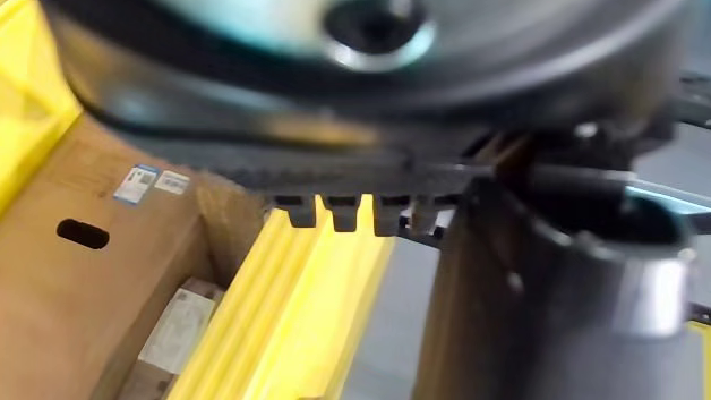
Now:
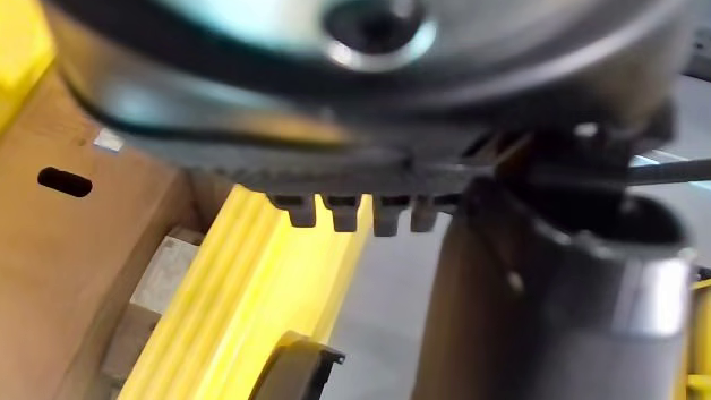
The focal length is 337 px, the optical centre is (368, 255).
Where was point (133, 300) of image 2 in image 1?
[141, 357]
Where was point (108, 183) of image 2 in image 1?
[124, 234]
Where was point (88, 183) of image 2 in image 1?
[106, 234]
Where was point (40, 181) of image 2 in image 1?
[58, 233]
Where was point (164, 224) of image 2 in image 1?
[178, 277]
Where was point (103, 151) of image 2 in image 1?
[122, 203]
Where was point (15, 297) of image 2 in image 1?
[24, 352]
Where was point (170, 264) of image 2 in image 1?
[181, 318]
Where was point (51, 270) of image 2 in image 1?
[62, 324]
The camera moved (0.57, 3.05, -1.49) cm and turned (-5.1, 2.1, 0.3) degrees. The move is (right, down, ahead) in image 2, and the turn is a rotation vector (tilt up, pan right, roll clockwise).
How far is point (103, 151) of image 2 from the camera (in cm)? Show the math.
In image 1: (122, 203)
Lens distortion: small
Corrected for the turn = (122, 203) rotated by (5.1, -2.1, -0.3) degrees = (97, 171)
Parallax in y = 171 - 151 = 20 px
Pixels from centre = 171 - 255 = -84 px
Depth = (focal length * move down - pixels from centre * move ahead) / parallax = (337 * 3.05 - (-84) * (-1.49)) / 20 = (1027.85 - 125.16) / 20 = 902.69 / 20 = 45.1 cm
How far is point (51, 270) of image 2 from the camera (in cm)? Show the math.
In image 1: (62, 324)
Lens distortion: small
Corrected for the turn = (62, 324) rotated by (5.1, -2.1, -0.3) degrees = (44, 297)
Parallax in y = 297 - 270 = 27 px
Pixels from centre = 297 - 255 = 42 px
Depth = (focal length * move down - pixels from centre * move ahead) / parallax = (337 * 3.05 - 42 * (-1.49)) / 27 = (1027.85 - (-62.58)) / 27 = 1090.43 / 27 = 40.4 cm
